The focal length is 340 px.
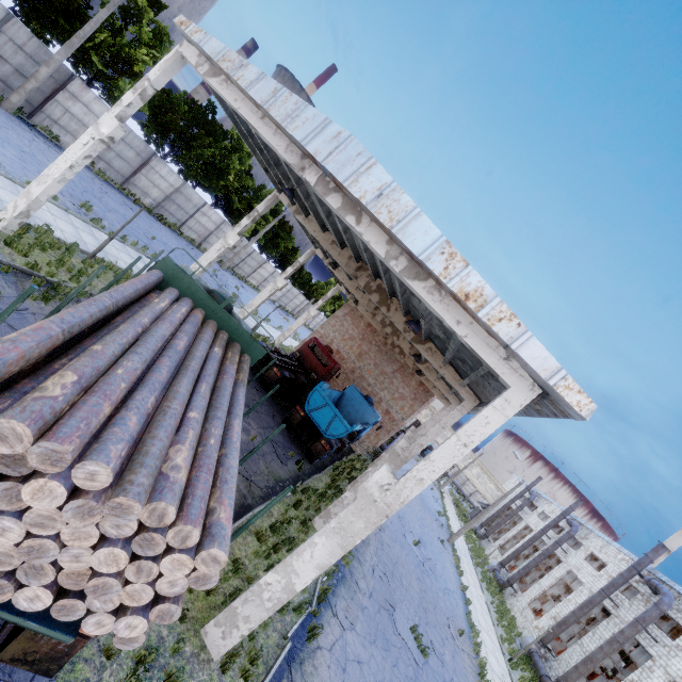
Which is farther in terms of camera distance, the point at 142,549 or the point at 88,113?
the point at 88,113

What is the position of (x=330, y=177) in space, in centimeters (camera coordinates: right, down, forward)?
(-23, -376, 784)

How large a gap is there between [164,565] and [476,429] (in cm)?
514

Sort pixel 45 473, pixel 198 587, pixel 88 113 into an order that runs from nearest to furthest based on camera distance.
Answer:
1. pixel 45 473
2. pixel 198 587
3. pixel 88 113

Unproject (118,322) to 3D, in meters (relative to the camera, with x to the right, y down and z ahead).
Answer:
(-3.60, -0.30, 5.52)

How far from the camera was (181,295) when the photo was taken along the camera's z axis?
320 inches

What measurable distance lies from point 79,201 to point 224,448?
18352 millimetres

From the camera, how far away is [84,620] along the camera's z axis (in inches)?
141

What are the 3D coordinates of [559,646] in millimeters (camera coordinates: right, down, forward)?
(18593, 25922, 28953)

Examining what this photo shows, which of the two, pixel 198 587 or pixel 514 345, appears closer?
pixel 198 587

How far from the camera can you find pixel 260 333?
95.7 feet

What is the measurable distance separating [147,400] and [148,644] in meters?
4.52

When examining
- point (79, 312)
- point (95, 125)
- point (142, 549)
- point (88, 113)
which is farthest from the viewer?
point (88, 113)

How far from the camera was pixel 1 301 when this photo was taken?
8.44 m

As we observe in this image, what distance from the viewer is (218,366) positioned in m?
7.46

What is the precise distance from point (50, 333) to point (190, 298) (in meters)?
4.70

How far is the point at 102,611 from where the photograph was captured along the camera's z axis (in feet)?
11.8

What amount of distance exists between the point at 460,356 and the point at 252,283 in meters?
36.2

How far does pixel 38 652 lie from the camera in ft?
13.1

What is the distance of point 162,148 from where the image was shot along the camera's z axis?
26.9 meters

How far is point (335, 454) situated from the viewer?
22062mm

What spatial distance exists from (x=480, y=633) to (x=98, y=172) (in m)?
37.6

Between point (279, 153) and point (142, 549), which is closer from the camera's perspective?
point (142, 549)
